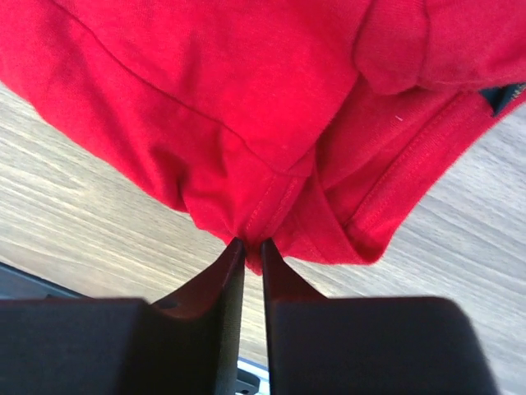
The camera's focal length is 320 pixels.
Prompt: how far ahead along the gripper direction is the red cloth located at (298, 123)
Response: 0.018m

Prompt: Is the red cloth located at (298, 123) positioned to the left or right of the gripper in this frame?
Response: right

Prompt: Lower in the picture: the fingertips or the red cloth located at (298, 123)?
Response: the fingertips

